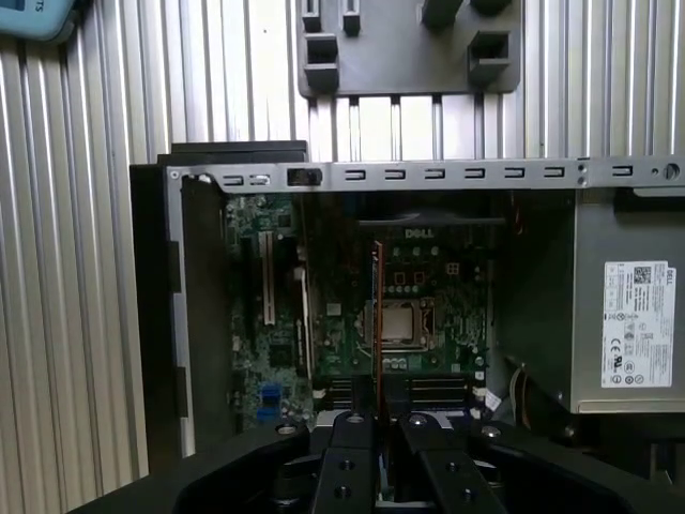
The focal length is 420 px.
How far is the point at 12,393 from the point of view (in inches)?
17.17

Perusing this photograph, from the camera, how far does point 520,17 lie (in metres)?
0.385

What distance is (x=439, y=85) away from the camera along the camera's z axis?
0.392 metres

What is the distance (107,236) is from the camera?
0.417 metres

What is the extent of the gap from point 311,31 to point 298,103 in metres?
0.064

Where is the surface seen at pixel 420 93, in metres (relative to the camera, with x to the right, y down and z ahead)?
(0.072, -0.157, 0.394)

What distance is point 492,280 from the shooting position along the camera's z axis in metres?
0.400

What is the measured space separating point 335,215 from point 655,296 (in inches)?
9.88

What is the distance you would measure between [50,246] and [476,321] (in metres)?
0.427

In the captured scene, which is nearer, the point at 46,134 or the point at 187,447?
the point at 187,447

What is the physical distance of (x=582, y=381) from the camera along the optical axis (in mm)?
259

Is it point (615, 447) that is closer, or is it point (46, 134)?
point (615, 447)

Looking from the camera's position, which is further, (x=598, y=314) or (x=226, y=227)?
(x=226, y=227)

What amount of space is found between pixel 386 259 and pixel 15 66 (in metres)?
0.404

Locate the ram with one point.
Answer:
(377, 311)

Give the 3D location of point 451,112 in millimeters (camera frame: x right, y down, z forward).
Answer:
(102, -140, 398)

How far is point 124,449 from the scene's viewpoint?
17.15 inches

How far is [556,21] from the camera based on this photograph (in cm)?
38.8
